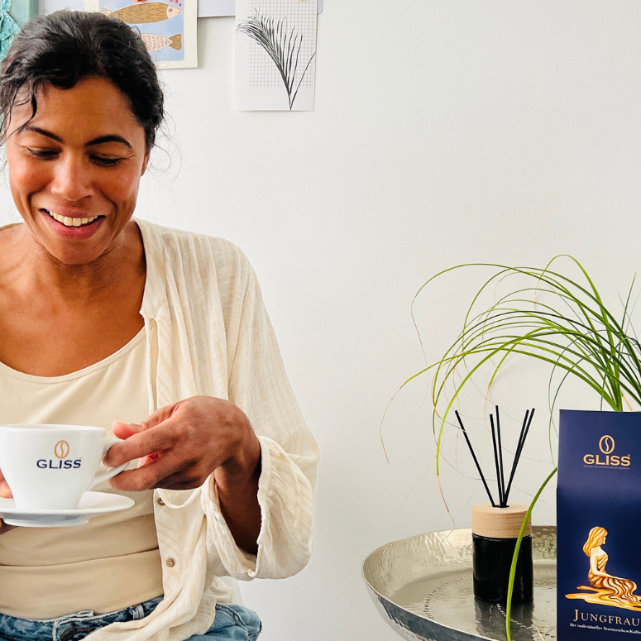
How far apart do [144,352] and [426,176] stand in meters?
0.57

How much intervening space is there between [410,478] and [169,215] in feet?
2.00

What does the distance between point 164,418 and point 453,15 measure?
2.81 feet

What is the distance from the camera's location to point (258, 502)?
0.87 meters

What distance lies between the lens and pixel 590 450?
76 centimetres

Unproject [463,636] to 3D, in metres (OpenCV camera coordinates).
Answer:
(0.14, 0.30, 0.76)

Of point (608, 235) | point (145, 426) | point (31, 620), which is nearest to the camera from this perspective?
point (145, 426)

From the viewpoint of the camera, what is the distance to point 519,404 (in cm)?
128

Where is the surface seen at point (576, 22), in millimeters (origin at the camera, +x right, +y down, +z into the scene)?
(393, -457, 1250)

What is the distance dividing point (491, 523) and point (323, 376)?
0.50 meters

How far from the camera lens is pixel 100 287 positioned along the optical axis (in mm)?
1029

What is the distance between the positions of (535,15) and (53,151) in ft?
2.56

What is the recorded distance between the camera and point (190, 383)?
963 mm

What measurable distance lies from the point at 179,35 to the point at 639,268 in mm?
844

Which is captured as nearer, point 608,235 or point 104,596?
point 104,596

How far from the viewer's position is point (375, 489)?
133cm

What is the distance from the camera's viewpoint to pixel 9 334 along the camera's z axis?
99 cm

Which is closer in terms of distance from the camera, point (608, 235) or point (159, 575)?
point (159, 575)

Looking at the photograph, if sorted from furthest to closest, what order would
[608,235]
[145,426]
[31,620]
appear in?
[608,235] → [31,620] → [145,426]

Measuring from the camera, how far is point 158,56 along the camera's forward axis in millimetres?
1390

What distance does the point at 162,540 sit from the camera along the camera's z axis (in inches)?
36.3

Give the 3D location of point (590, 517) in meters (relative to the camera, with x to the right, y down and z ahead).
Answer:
(0.26, 0.19, 0.76)

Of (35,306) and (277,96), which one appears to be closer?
(35,306)
